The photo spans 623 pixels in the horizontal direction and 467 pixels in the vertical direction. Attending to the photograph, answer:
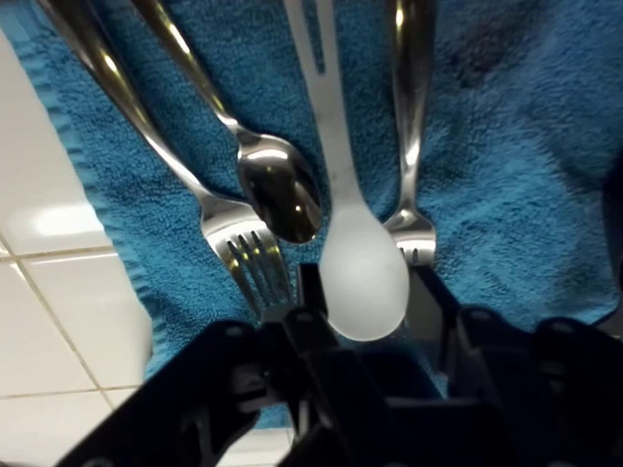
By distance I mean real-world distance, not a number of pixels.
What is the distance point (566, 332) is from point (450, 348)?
2.9 cm

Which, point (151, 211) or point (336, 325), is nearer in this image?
point (336, 325)

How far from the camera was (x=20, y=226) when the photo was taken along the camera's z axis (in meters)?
0.21

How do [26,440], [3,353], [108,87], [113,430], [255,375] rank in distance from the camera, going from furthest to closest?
[26,440]
[3,353]
[108,87]
[255,375]
[113,430]

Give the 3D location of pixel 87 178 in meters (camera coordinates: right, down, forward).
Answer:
(-0.092, -0.023, 0.190)

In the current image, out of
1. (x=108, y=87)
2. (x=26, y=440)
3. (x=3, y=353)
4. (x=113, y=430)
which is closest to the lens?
(x=113, y=430)

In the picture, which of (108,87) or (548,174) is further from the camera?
(548,174)

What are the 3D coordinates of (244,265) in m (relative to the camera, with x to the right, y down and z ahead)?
(-0.030, 0.014, 0.210)

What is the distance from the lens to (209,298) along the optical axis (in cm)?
23.5

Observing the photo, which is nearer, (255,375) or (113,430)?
(113,430)

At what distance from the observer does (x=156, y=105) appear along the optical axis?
0.17 metres

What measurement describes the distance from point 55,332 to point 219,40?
0.19 metres

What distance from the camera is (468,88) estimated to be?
175mm

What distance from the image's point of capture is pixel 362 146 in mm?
183

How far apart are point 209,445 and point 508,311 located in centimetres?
19.8

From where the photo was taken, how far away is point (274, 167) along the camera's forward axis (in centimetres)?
17.8

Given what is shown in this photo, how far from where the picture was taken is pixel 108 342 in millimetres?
260

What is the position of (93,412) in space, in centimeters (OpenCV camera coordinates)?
(-14.4, 11.9, 30.6)

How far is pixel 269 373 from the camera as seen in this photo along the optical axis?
11.7 cm

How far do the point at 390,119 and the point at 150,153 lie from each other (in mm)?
94

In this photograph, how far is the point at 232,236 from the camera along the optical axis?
20.1cm

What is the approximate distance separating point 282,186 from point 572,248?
13.6 cm

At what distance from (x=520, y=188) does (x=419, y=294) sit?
7.8 centimetres
